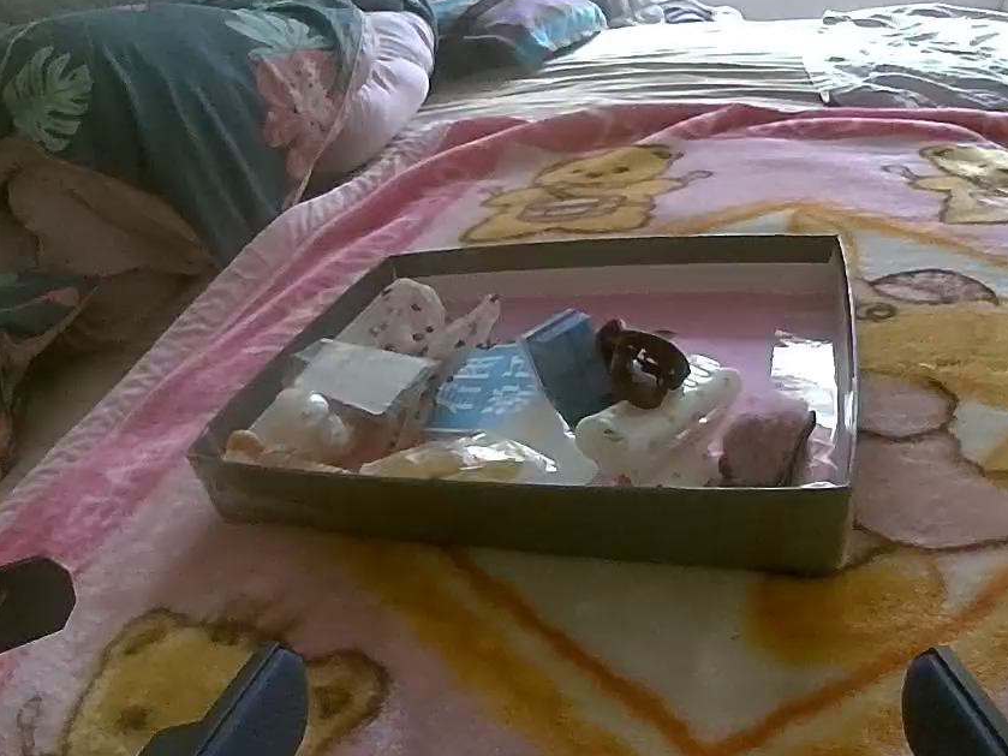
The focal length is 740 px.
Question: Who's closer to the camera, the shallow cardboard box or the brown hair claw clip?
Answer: The shallow cardboard box.

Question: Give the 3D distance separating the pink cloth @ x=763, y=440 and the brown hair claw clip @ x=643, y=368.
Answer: 2.2 in.

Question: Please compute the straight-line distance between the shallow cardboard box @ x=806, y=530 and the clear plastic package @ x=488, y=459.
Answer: 5.1 in.

